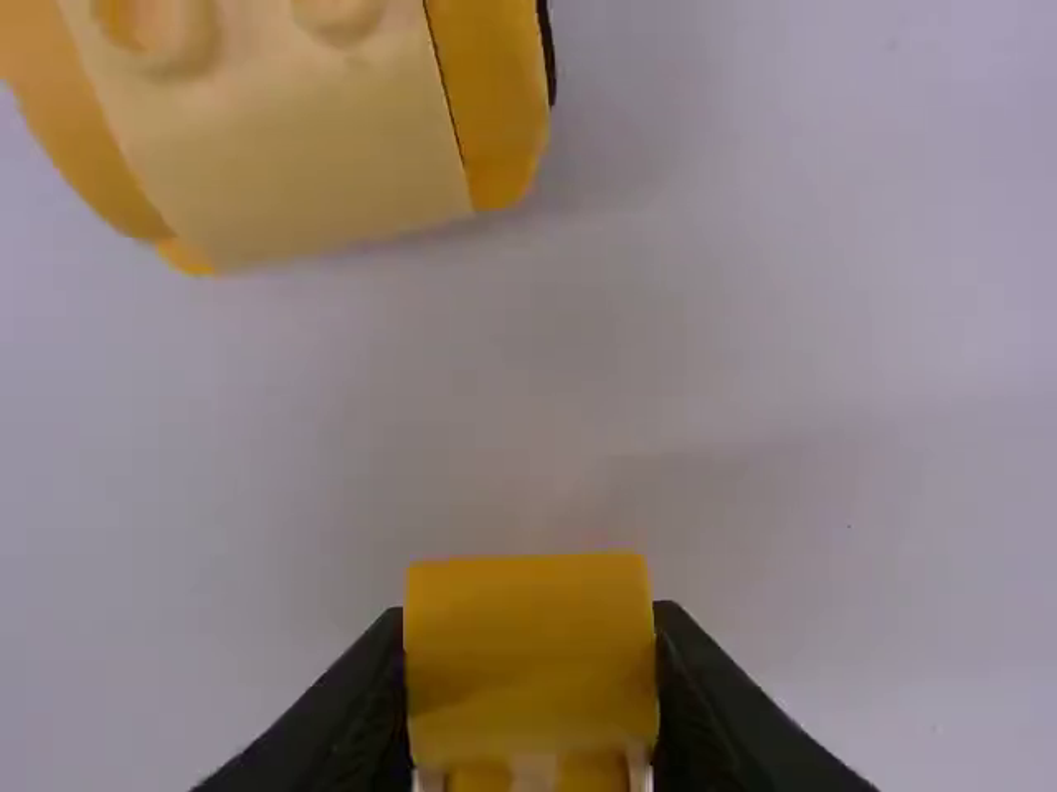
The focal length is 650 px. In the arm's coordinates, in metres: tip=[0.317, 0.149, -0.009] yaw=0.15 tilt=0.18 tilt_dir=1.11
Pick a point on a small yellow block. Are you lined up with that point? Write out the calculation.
Small yellow block: at (529, 645)
Going straight down, the gripper lands at: (535, 640)
Error right in the picture ≈ -0.002 m
Error up in the picture ≈ 0.008 m
Picture right, in the arm's axes = (cos(yaw), sin(yaw)) = (cos(0.15), sin(0.15)) = (0.989, 0.149)
Picture up, in the arm's axes = (-sin(yaw), cos(yaw)) = (-0.149, 0.989)
Move = error right * picture right + error up * picture up = -0.002 * (0.989, 0.149) + 0.008 * (-0.149, 0.989) = (-0.003, 0.008) m
New position = tip + move = (0.317, 0.149) + (-0.003, 0.008) = (0.314, 0.157) m
Distance to move = sqrt((-0.003)^2 + 0.008^2) = 0.009 m
Lined up (within 0.02 m)? 0.009 < 0.02, so yes
